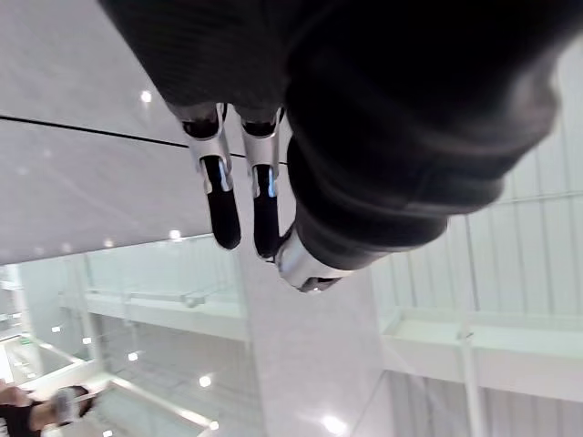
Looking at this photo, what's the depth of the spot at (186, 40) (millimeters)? 62 mm
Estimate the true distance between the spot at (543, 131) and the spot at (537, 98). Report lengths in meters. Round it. 0.01 m
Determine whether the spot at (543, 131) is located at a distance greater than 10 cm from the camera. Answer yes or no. no
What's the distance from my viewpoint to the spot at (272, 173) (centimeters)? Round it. 15 cm
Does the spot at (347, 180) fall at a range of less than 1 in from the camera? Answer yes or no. no
